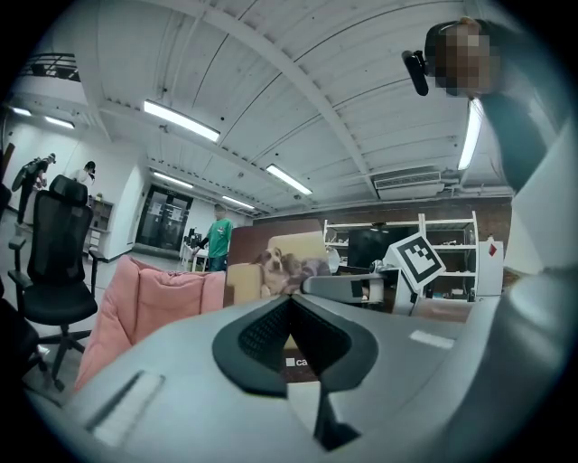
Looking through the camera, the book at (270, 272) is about 0.19 m away.
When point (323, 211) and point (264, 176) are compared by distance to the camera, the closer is point (264, 176).
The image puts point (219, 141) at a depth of 2.19 m.
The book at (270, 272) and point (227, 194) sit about 4.71 m from each other.
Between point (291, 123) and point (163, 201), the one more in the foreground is point (291, 123).
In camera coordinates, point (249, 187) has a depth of 4.07 m.
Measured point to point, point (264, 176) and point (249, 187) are 1.16 m apart.
